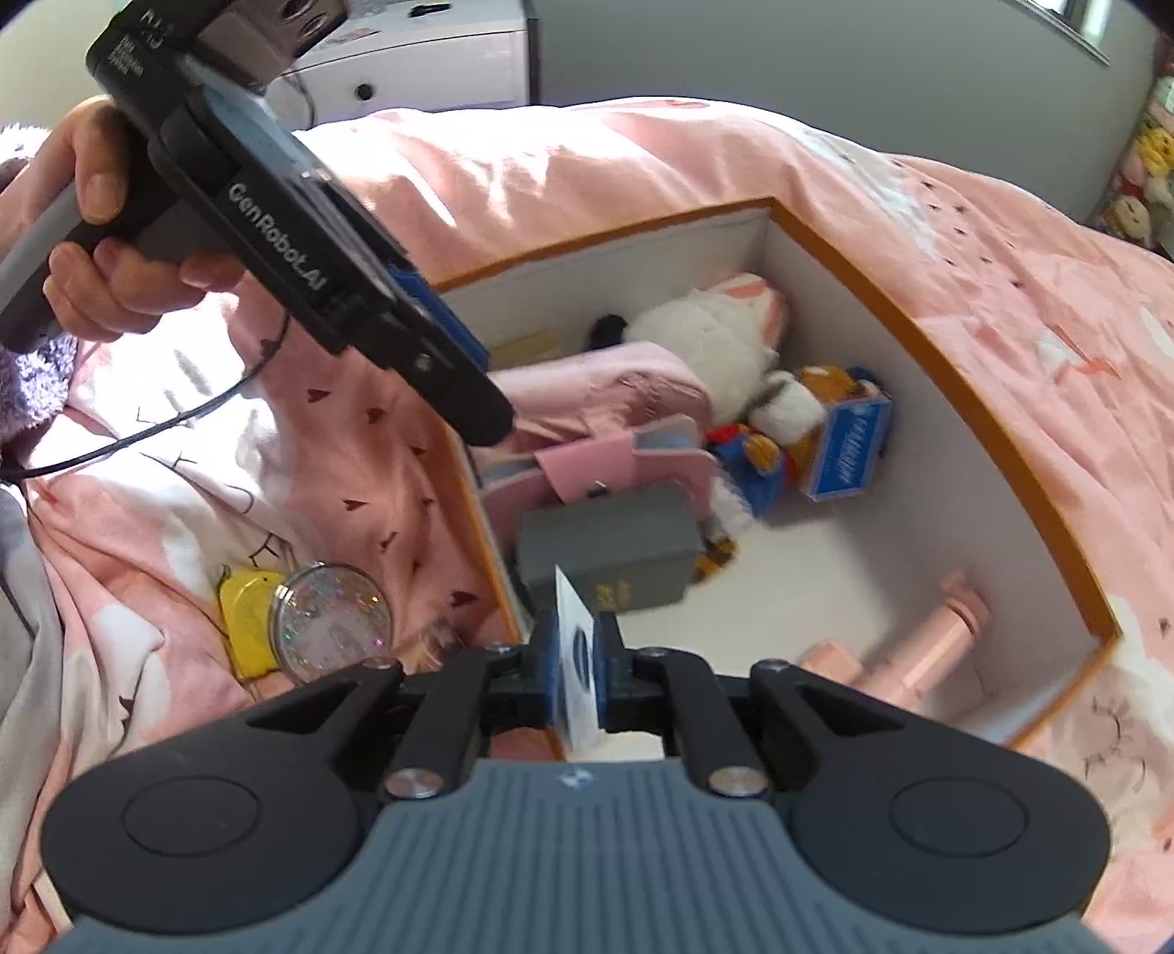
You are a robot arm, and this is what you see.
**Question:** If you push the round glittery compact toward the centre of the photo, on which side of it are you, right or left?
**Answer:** left

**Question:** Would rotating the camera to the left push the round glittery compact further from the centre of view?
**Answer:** no

